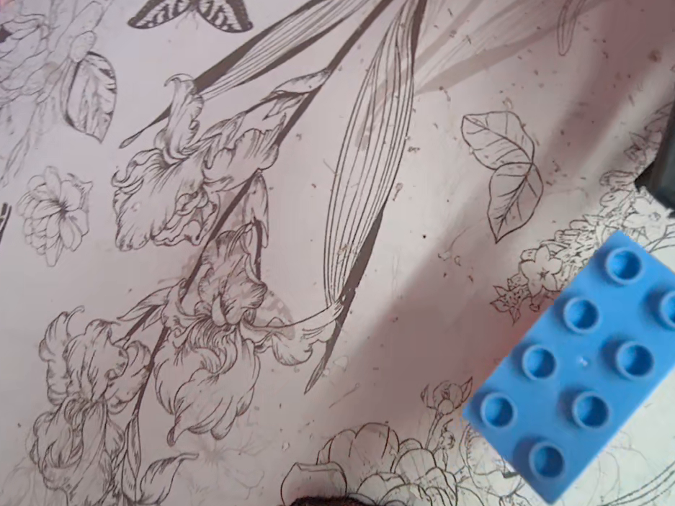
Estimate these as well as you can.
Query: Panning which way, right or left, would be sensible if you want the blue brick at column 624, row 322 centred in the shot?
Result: Right.
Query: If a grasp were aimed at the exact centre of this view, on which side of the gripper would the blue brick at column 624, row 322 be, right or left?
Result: Right.
